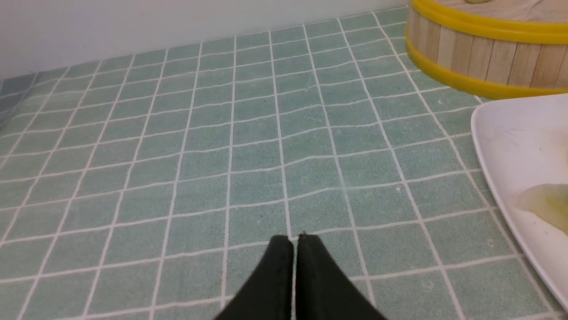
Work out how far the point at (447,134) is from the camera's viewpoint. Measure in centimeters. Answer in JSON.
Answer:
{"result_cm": 34.4}
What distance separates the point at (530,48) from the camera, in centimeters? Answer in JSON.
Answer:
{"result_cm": 33.2}
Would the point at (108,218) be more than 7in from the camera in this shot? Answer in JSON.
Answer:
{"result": true}
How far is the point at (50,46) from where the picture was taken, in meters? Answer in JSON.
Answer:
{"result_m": 0.540}
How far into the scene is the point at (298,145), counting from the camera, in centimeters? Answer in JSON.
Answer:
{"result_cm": 36.4}
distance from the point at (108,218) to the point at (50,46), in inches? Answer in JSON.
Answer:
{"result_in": 13.3}
